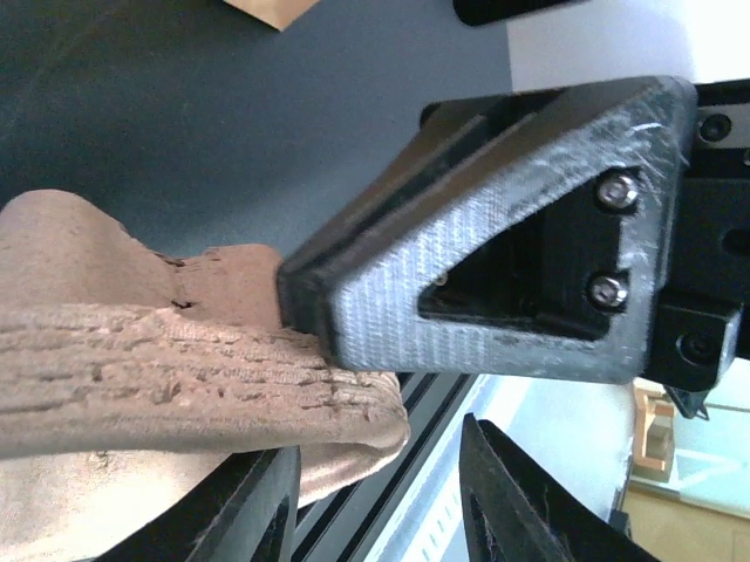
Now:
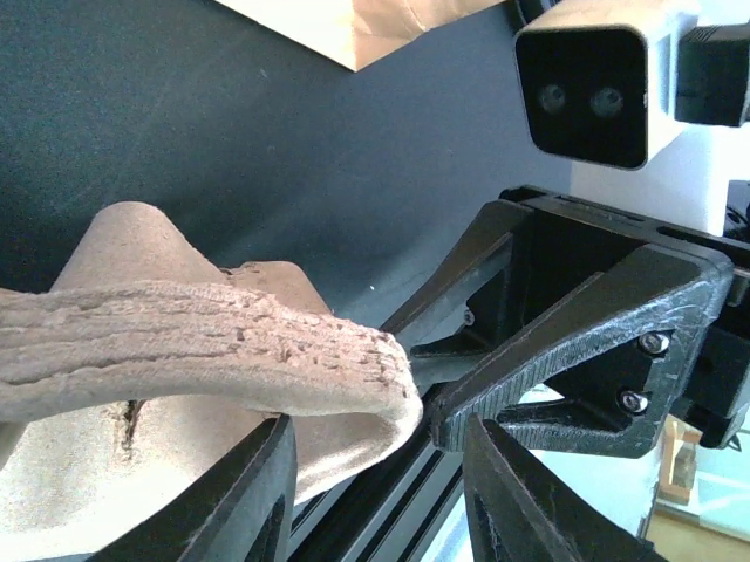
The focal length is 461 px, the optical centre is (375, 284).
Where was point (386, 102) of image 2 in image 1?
[314, 63]
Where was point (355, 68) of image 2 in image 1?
[279, 26]
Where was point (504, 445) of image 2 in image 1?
on the gripper
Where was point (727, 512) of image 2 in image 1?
[705, 486]
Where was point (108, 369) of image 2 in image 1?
out of view
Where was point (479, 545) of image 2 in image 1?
on the gripper
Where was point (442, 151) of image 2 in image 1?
[381, 116]
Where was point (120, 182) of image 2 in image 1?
[3, 130]
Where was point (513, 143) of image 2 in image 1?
hidden
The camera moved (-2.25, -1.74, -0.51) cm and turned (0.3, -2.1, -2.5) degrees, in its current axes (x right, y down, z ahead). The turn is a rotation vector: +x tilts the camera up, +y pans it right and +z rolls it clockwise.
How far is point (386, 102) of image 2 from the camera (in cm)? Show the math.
In image 1: (314, 63)
Lens distortion: small
Corrected for the turn = (314, 63) rotated by (-0.3, 2.1, 2.5) degrees = (341, 65)
Shift in x = 341 - 386 = -45 px
Pixels from centre = 341 - 375 = -34 px
Depth = (focal length * move right - pixels from centre * move ahead) / shift = (461 * (-2.25) - (-34) * (-0.51)) / (-45) = (-1037.25 - 17.34) / (-45) = -1054.59 / (-45) = 23.4 cm
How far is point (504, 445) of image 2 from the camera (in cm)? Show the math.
In image 1: it moves with the camera, so can't triangulate
Estimated depth: about 7.7 cm
